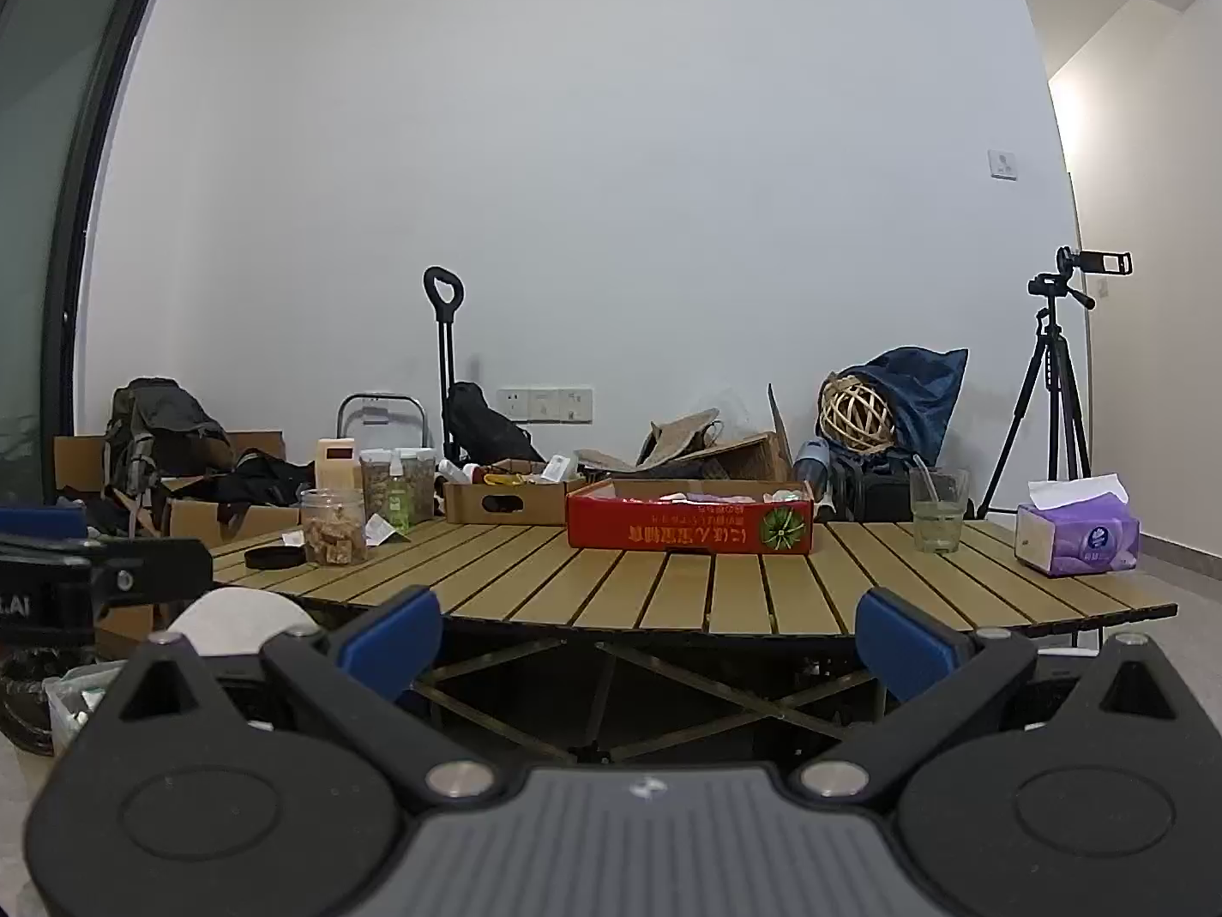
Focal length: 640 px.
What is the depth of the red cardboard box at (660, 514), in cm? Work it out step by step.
Real size: about 32.5 cm
Opposite edges: (566, 513), (812, 518)
Apparent size = sqrt((812 - 566)^2 + (518 - 513)^2) = 246 px
Depth = focal length * real size / apparent size = 640 * 32.5 / 246 = 84.6 cm
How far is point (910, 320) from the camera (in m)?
1.548
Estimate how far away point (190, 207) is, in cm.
173.2
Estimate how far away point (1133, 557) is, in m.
0.581
